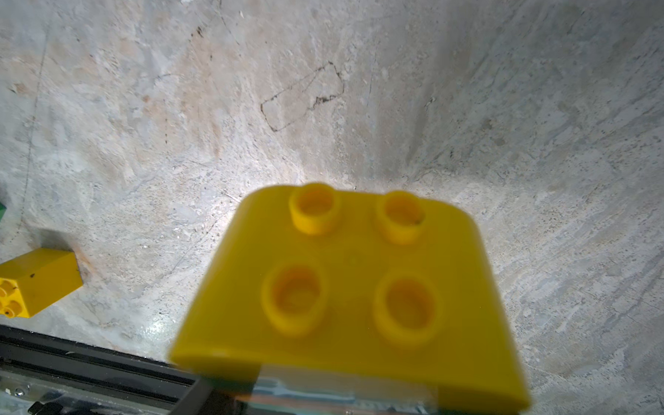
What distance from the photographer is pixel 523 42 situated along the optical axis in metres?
0.135

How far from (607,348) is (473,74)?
222mm

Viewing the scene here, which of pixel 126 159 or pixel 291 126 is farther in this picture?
pixel 126 159

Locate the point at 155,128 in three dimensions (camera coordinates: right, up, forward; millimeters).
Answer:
(-123, 52, 176)

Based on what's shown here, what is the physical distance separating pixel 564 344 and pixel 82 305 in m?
0.414

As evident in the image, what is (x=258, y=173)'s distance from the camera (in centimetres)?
17.8

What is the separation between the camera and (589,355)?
193 millimetres

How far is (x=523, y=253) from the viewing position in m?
0.173

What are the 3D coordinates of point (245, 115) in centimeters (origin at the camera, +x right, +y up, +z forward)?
(-5.7, 5.7, 16.6)

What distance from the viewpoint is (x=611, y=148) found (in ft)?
0.479

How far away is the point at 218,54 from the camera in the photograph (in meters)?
0.156

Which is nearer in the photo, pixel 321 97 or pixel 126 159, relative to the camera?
pixel 321 97

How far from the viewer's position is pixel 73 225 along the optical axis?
0.690ft

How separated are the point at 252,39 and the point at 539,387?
328 mm

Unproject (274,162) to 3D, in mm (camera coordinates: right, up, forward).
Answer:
(-39, 29, 174)

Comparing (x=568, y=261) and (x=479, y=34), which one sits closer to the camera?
(x=479, y=34)

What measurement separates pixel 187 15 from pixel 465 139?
185mm

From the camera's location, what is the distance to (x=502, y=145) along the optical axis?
15.3 cm

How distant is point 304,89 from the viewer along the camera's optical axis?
15.6 cm

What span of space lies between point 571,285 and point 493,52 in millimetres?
162

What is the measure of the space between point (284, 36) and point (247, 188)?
9.5cm
